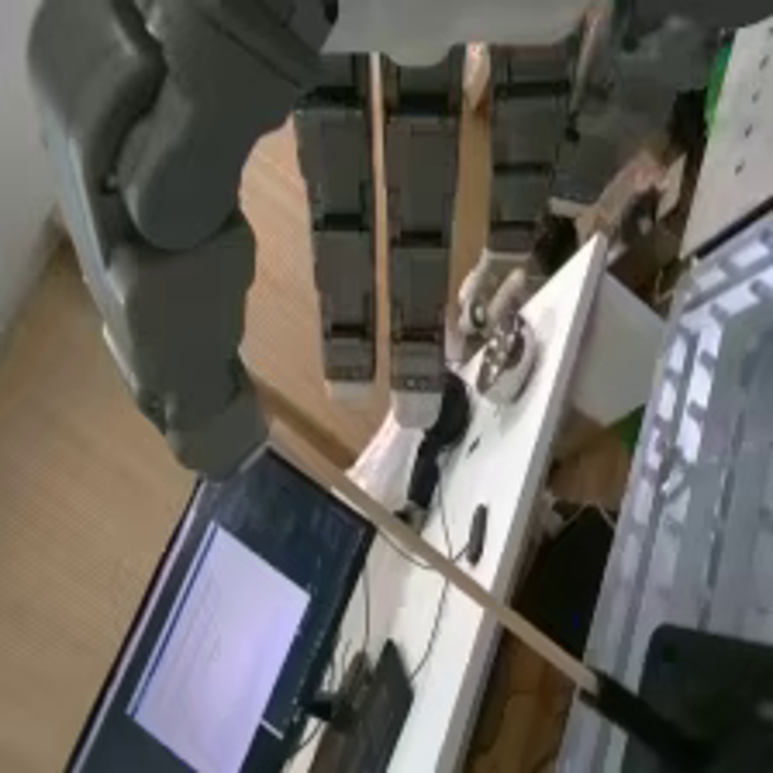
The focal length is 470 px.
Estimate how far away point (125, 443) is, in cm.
246.7
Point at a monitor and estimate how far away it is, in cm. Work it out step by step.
Position in the image: (226, 650)
Edge pixels: (144, 597), (323, 679)
Span in the image = √((323 - 144)² + (679 - 597)²) = 197 px
True span ≈ 33.8 cm
Depth = focal length × true span / span in the image = 470 × 33.8 / 197 = 80.6 cm
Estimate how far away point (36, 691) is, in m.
2.168
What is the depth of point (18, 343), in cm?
242.0
